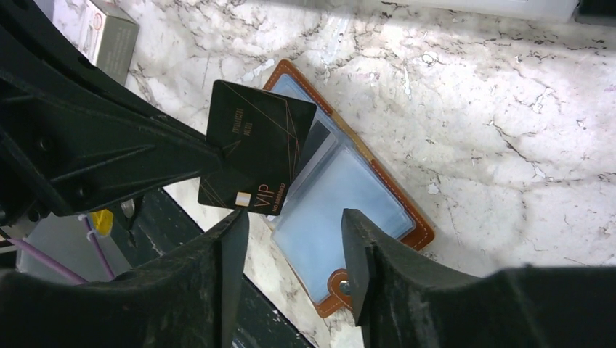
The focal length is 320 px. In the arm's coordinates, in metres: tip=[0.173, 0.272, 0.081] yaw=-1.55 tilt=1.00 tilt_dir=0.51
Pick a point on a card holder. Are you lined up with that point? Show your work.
Card holder: pixel (343, 180)
Where the gripper would land if lowered vertically: (353, 202)
Offset right in the picture ≈ -0.007 m
Offset up in the picture ≈ 0.013 m
Picture right, in the arm's axes = (cos(yaw), sin(yaw)) = (cos(-1.55), sin(-1.55)) = (0.021, -1.000)
Picture up, in the arm's axes = (-sin(yaw), cos(yaw)) = (1.000, 0.021)
Move = offset right × picture right + offset up × picture up = -0.007 × (0.021, -1.000) + 0.013 × (1.000, 0.021) = (0.013, 0.007) m
New position = tip + move = (0.173, 0.272) + (0.013, 0.007) = (0.186, 0.279) m
Length of the move = √(0.013² + 0.007²) = 0.015 m
Lined up (within 0.02 m)? 0.015 < 0.02, so yes
